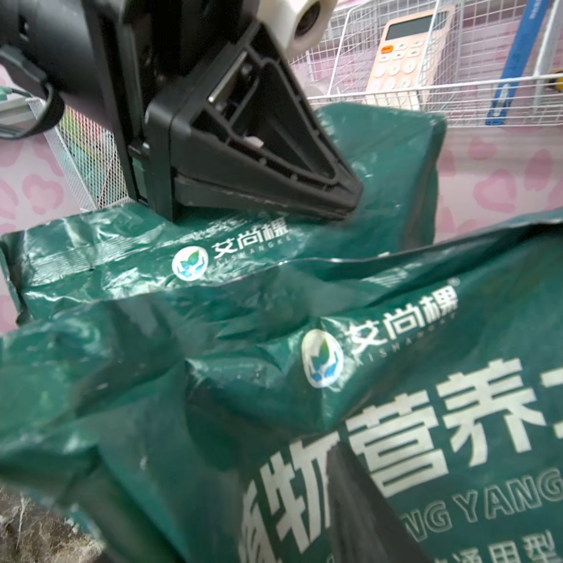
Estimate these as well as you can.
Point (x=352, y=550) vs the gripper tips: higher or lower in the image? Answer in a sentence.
Point (x=352, y=550) is lower in the image.
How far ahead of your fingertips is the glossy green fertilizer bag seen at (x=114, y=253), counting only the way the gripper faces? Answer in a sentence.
The forward distance from the fingertips along the gripper's pointing direction to the glossy green fertilizer bag seen at (x=114, y=253) is 0.073 metres.
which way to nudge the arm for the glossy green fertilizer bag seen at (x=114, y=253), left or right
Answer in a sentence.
In this image, the glossy green fertilizer bag seen at (x=114, y=253) sits on the gripper's left.
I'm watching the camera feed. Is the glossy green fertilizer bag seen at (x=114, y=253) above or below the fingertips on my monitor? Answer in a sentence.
In the picture, the glossy green fertilizer bag seen at (x=114, y=253) is above the fingertips.
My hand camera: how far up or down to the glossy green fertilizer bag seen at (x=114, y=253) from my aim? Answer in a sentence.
On the wrist cam picture, the glossy green fertilizer bag seen at (x=114, y=253) is away from where the fingers aim, vertically, by 0.034 metres up.
